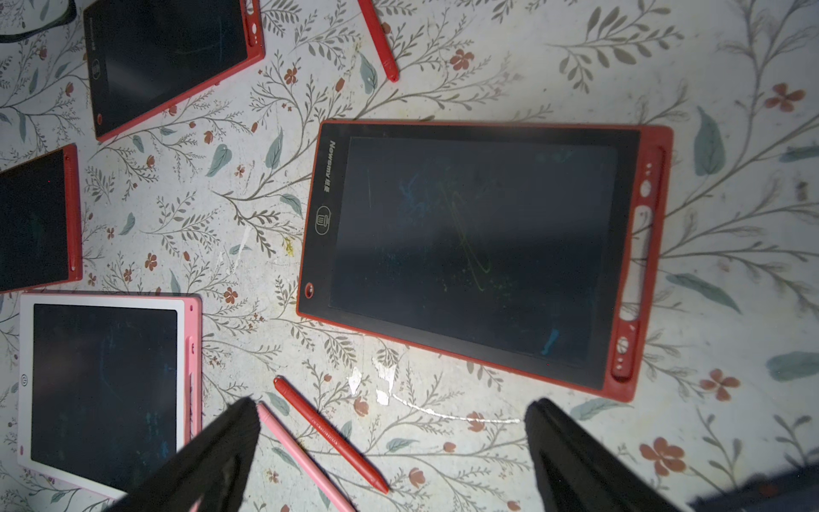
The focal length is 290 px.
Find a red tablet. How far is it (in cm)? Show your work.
Location: (467, 254)
Endpoints: (308, 214), (656, 265)
Size in the image = √((656 - 308)² + (265 - 214)²) = 352 px
Physical size ≈ 22.4 cm
Depth = focal length · physical size / size in the image = 290 · 22.4 / 352 = 18.5 cm
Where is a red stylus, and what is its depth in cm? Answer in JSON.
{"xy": [376, 39], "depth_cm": 21.1}
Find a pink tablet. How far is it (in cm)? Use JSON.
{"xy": [109, 350], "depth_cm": 28.9}
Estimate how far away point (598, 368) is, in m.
0.16
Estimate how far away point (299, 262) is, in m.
0.23
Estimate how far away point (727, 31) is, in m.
0.15
